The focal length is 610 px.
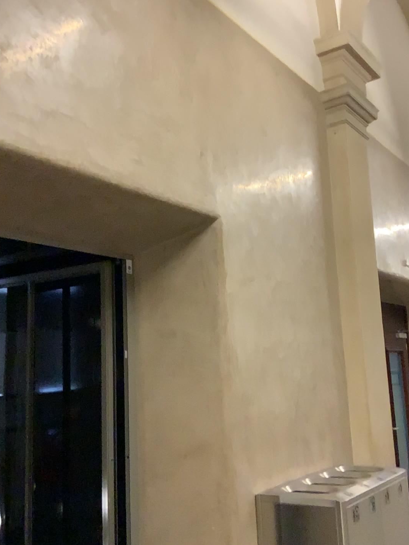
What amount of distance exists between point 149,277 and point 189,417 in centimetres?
92

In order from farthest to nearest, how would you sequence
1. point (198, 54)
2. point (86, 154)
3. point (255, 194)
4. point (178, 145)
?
point (255, 194) > point (198, 54) > point (178, 145) > point (86, 154)

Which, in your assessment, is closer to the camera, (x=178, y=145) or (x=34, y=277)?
(x=178, y=145)

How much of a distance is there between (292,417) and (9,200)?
2479 millimetres

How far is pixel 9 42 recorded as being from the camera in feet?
8.67

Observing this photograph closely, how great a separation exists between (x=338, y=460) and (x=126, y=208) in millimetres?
2816

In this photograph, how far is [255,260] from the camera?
4.18 metres

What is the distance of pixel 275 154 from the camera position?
4.63 m

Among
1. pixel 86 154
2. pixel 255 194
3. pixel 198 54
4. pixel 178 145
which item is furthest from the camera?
pixel 255 194

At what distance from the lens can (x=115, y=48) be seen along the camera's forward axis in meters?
3.24

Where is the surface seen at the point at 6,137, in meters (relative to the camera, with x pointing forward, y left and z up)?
(2.58, 0.83, 0.57)

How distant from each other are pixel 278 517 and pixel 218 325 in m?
1.27

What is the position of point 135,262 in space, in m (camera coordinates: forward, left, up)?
(3.99, 0.45, 0.06)

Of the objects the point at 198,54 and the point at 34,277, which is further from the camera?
the point at 34,277

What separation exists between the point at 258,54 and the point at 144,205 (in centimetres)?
198

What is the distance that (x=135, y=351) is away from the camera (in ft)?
12.8

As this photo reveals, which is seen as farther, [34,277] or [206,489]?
[34,277]

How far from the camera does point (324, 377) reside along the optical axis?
15.7 feet

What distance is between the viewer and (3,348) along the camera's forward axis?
15.5ft

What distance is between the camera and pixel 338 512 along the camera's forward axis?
3449 millimetres

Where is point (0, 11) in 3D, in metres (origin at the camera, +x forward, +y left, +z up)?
(2.63, 0.87, 1.12)

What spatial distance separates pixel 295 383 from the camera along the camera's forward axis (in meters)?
4.38

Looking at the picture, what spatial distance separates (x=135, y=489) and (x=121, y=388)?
0.62m
